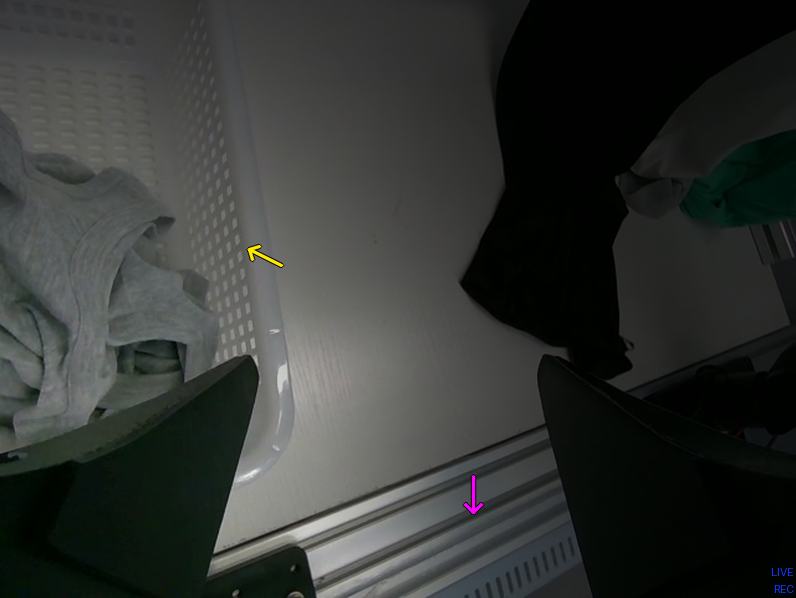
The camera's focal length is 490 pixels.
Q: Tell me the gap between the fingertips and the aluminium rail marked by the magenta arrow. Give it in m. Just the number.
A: 0.324
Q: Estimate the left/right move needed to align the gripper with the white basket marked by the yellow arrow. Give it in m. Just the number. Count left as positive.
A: 0.086
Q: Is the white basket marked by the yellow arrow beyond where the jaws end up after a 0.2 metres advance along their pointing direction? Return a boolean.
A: false
